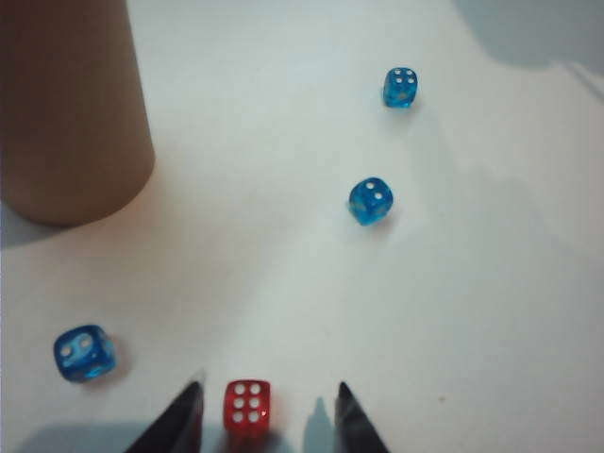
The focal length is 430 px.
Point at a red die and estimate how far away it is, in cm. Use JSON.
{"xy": [247, 407], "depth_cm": 10.9}
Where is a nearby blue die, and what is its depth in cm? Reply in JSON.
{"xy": [86, 352], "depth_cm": 11.3}
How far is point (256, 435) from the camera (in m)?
0.111
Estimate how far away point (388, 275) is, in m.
0.143
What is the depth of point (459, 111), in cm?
18.4
